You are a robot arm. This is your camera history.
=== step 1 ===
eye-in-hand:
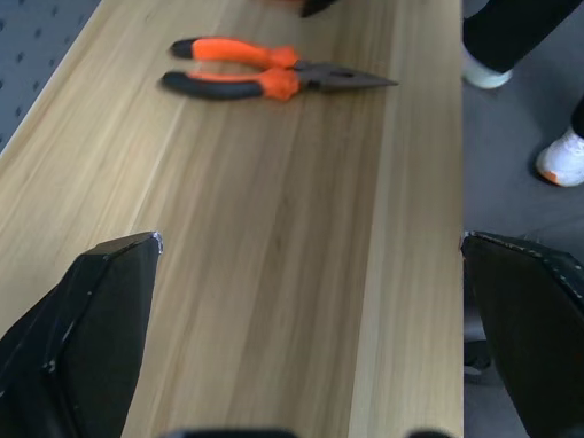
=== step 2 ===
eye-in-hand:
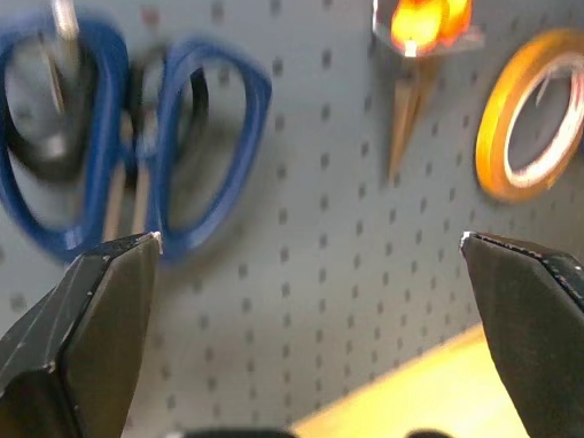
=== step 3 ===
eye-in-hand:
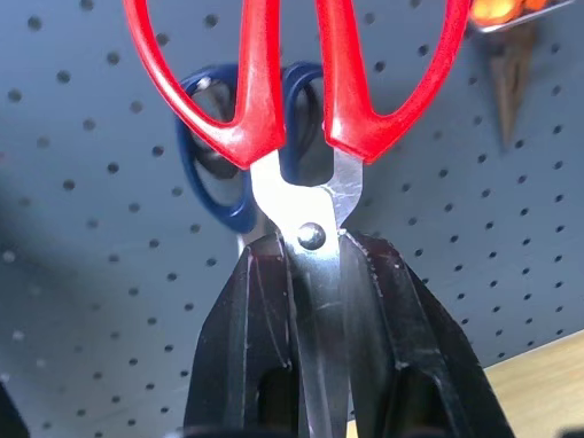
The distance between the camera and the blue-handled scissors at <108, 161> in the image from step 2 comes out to 0.13 metres.
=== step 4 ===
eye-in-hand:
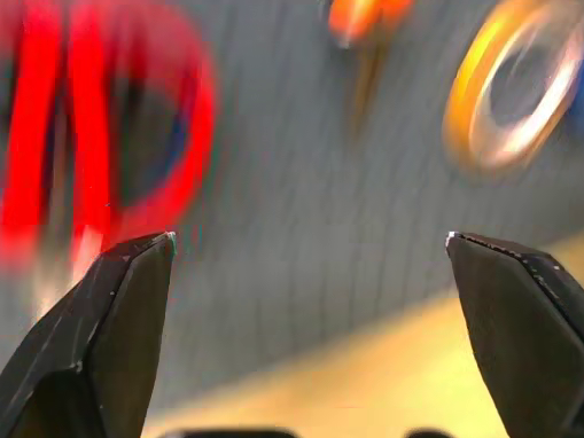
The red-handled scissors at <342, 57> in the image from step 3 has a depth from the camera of 0.09 metres.
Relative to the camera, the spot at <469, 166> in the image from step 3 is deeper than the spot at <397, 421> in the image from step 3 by 0.20 metres.
